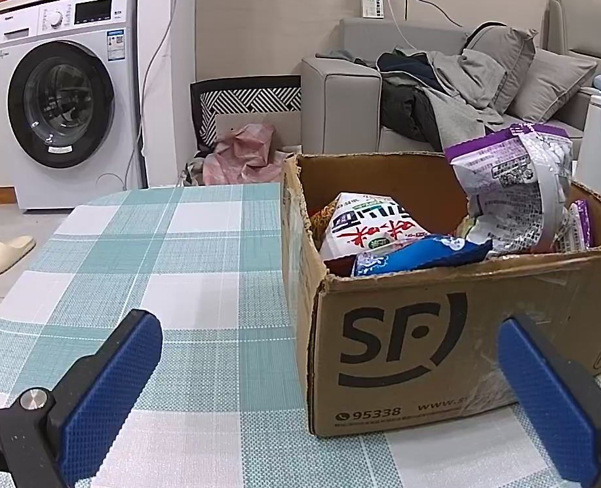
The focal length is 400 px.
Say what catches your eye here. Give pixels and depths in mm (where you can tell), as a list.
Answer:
- teal checked tablecloth [183,245]: 426 mm
- purple-and-silver bag [518,187]: 215 mm
- blue bag [419,255]: 175 mm
- washing machine [69,101]: 1454 mm
- white-and-red bag [373,232]
- brown SF cardboard box [472,344]: 188 mm

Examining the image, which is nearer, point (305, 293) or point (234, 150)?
point (305, 293)

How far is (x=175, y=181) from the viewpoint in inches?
64.59

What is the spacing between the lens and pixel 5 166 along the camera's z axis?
1.61m

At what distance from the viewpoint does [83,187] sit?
155.4 cm

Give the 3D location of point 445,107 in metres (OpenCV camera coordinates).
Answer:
(0.522, -0.489, 1.331)

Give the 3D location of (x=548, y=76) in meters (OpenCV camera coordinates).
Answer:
(1.252, -0.817, 1.627)

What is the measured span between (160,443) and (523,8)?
2840 mm

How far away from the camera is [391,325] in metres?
0.17

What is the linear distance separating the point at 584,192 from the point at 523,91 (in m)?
1.84

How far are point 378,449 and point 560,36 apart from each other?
2.88 metres

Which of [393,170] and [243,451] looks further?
[393,170]

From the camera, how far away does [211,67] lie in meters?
2.00

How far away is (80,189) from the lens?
5.117 feet

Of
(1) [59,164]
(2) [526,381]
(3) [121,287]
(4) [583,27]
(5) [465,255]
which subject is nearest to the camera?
(2) [526,381]

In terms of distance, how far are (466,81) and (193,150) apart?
1.38 m

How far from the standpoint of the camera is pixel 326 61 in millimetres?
1626

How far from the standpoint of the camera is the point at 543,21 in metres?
2.03
